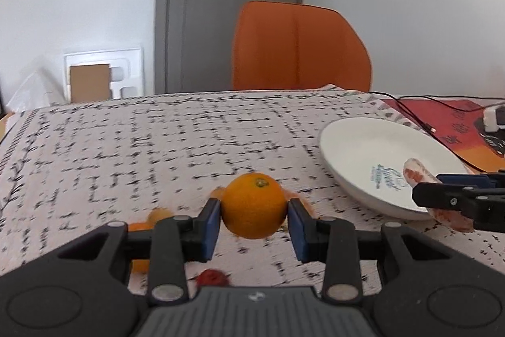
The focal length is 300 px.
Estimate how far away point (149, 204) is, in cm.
26.6
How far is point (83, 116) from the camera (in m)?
0.407
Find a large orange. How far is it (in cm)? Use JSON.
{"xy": [253, 202], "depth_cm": 14.3}
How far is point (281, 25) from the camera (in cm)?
81.2
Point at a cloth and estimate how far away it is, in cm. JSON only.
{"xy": [72, 169], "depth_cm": 29.6}
